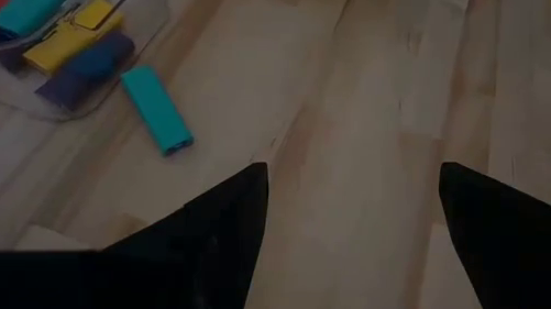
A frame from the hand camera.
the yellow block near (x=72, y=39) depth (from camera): 28.0cm
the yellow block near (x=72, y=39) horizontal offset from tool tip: Left 21.3cm
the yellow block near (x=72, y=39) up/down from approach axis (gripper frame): Up 2.0cm
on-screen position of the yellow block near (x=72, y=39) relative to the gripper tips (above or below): Above
